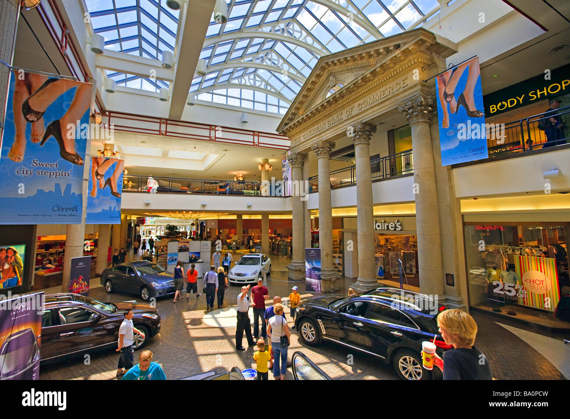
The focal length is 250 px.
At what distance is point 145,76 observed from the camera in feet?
37.6

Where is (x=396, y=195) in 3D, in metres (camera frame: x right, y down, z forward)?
(4.73, -0.60, 10.48)

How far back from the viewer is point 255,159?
76.0 feet

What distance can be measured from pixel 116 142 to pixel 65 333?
54.9ft

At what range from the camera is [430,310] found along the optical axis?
5410mm

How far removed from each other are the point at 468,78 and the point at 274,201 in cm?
1359

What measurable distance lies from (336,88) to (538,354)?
12437mm

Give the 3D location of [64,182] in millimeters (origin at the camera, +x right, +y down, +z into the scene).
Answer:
(-5372, -667, 6020)

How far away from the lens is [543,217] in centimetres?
792

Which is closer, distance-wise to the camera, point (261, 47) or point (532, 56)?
point (532, 56)

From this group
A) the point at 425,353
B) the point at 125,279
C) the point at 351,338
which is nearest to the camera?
the point at 425,353

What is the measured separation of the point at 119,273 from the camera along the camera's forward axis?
439 inches

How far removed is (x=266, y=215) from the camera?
73.3 feet

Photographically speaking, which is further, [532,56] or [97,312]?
[532,56]

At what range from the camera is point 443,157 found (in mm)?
7906

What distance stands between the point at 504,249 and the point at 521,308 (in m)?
2.04

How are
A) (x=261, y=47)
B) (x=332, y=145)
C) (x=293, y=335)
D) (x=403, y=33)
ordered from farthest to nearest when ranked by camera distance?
(x=261, y=47) → (x=332, y=145) → (x=403, y=33) → (x=293, y=335)

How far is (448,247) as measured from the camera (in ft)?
27.8

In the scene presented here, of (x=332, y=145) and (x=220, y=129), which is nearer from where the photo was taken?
(x=332, y=145)

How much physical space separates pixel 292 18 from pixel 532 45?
1222cm

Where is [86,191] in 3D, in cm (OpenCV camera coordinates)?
(-815, -75, 1016)

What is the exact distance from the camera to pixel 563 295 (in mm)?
7383

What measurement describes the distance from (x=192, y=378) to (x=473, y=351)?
2842 millimetres
